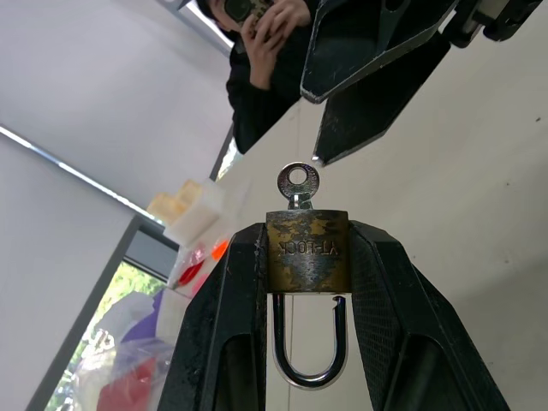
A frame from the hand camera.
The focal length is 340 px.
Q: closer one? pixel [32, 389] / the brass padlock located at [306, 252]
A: brass padlock located at [306, 252]
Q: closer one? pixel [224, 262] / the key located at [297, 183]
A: pixel [224, 262]
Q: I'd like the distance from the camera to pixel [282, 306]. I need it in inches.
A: 3.9
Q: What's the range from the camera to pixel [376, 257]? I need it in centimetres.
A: 7.2
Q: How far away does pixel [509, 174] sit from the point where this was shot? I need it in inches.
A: 8.4
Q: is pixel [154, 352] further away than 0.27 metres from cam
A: yep
